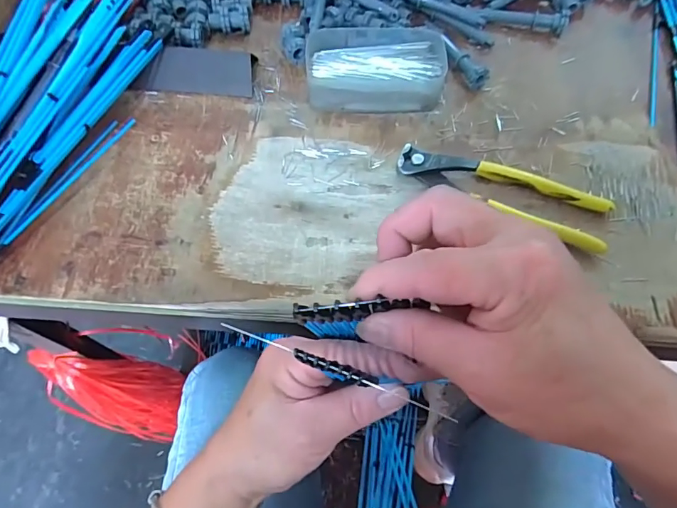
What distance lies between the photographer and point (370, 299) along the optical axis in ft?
0.593

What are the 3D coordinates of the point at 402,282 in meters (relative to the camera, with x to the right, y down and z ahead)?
(0.024, 0.011, 0.171)

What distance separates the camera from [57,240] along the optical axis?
33.9 centimetres

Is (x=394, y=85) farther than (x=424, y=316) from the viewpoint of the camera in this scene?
Yes

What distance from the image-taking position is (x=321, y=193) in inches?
14.28

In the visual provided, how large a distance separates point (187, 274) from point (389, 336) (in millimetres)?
195

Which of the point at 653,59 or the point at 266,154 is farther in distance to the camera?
the point at 653,59

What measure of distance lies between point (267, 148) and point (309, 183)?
0.052 m

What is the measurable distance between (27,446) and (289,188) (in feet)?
3.461

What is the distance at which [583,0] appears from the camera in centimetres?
46.1

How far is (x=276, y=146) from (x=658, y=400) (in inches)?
12.41

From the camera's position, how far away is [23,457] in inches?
39.94

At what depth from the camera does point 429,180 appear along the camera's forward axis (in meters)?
0.368

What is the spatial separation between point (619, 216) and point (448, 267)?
0.271 metres

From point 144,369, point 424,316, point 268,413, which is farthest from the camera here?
point 144,369

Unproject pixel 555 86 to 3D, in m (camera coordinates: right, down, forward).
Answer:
(0.203, -0.157, 0.423)

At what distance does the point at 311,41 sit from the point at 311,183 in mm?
135

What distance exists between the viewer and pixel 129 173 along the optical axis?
371mm

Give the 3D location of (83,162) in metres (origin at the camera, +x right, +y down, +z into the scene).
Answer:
(-0.206, -0.074, 0.364)

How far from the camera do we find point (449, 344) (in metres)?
0.167

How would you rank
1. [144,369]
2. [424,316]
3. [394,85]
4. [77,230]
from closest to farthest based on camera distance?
[424,316]
[77,230]
[394,85]
[144,369]

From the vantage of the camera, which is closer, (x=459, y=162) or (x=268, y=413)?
(x=268, y=413)

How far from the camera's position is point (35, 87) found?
1.115ft
